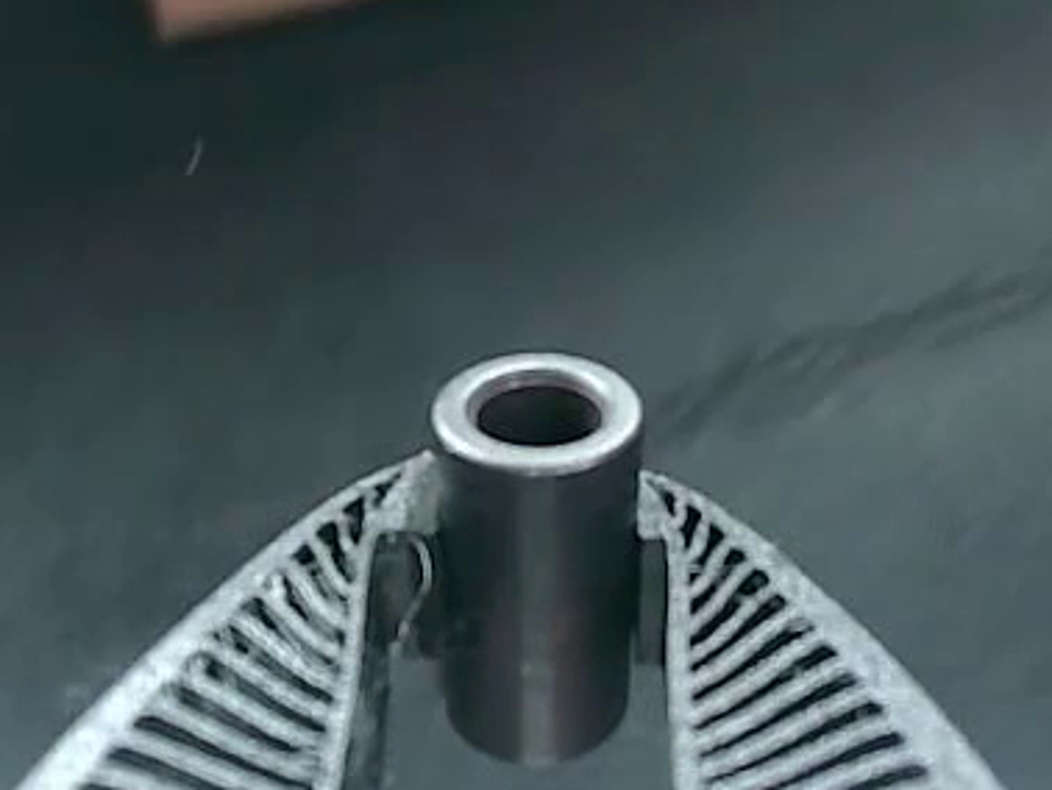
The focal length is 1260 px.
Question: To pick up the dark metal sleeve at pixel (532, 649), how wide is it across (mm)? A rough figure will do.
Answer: 20 millimeters

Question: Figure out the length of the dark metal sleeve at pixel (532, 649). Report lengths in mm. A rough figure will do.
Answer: 43 millimeters

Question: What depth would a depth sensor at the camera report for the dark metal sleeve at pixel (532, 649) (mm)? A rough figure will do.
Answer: 126 millimeters

